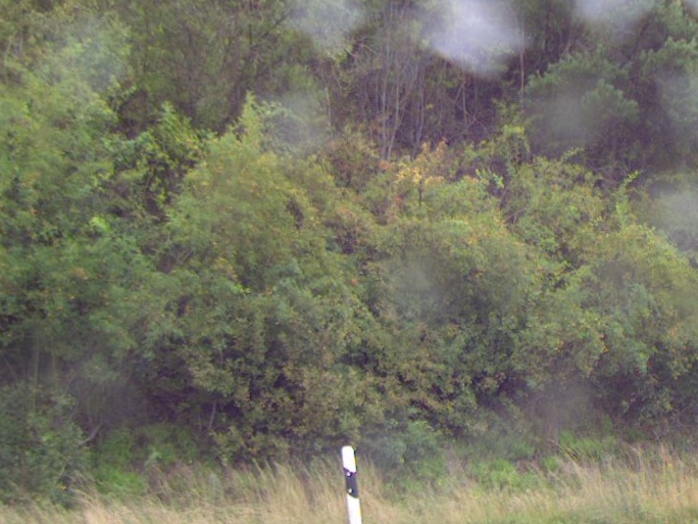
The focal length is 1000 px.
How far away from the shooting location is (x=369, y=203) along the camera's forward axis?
1672cm

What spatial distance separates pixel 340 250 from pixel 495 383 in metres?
3.08

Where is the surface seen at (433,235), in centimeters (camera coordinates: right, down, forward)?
(120, -34, 1411)

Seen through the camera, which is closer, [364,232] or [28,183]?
[28,183]

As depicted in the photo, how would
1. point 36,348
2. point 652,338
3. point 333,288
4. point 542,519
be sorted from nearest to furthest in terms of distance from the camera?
point 542,519 → point 36,348 → point 333,288 → point 652,338

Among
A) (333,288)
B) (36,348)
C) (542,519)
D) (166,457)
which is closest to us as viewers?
(542,519)

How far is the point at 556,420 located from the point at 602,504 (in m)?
3.66

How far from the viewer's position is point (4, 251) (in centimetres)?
1101

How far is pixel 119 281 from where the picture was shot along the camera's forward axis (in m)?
11.5

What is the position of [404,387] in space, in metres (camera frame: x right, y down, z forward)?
(0.77, 1.67, 13.82)

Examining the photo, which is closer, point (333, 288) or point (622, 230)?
point (333, 288)

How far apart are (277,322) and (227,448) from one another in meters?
1.62

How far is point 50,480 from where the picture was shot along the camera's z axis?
1048cm

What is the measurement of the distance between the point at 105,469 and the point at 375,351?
410 centimetres

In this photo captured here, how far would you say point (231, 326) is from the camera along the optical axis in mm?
12214

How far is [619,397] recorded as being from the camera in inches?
592

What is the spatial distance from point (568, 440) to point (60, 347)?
24.4ft

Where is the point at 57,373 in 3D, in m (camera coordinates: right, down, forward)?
(-3.56, 1.34, 12.73)

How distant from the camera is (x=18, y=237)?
12.5 m

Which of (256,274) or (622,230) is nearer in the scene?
(256,274)

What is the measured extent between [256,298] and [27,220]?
270cm

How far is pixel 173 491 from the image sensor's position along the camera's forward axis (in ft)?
37.3

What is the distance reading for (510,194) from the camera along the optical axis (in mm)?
17868
